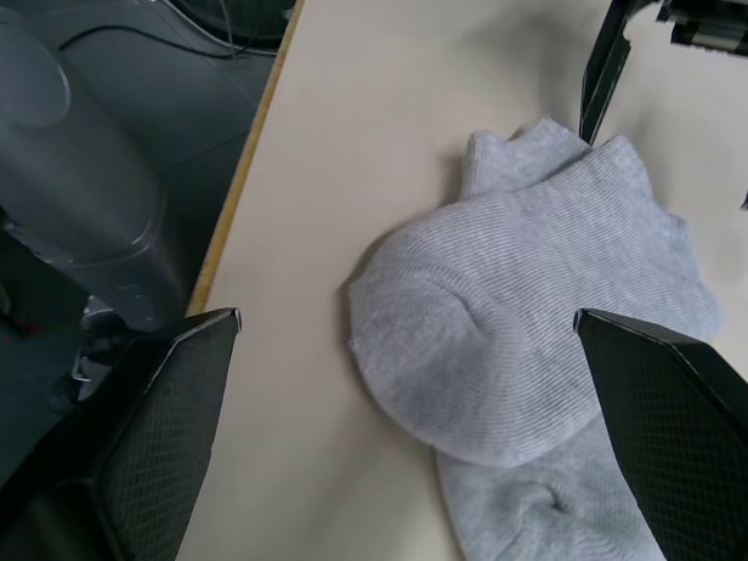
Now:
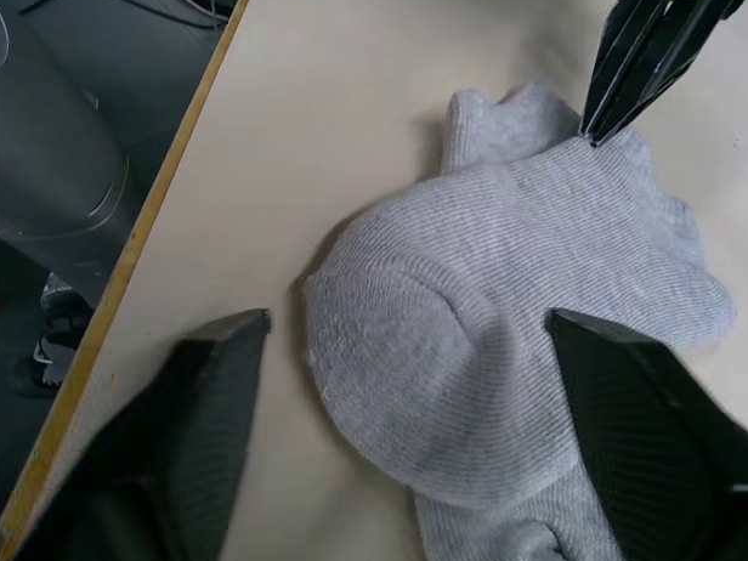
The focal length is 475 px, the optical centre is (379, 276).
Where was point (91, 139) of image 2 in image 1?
[136, 174]
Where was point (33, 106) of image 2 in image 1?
[89, 148]
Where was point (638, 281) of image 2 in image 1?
[626, 290]
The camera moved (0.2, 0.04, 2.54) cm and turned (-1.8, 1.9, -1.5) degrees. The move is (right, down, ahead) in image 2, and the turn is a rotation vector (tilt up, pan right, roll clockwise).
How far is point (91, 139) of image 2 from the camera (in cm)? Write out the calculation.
Match in image 1: (136, 174)
Lens distortion: small
Corrected for the turn = (136, 174) rotated by (1.8, -1.9, 1.5) degrees = (117, 150)
Disparity in x = 117 − 91 = 26 px
Pixels from centre = 117 − 379 = -262 px
Depth = (focal length × move right − pixels from centre × move ahead) / disparity = (475 × 0.2 − (-262) × 2.54) / 26 = (95 − (-665.48)) / 26 = 760.48 / 26 = 29.2 cm
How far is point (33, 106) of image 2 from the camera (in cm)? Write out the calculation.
Match in image 1: (89, 148)
Lens distortion: small
Corrected for the turn = (89, 148) rotated by (1.8, -1.9, 1.5) degrees = (68, 121)
Disparity in x = 68 − 33 = 35 px
Pixels from centre = 68 − 379 = -311 px
Depth = (focal length × move right − pixels from centre × move ahead) / disparity = (475 × 0.2 − (-311) × 2.54) / 35 = (95 − (-789.94)) / 35 = 884.94 / 35 = 25.3 cm
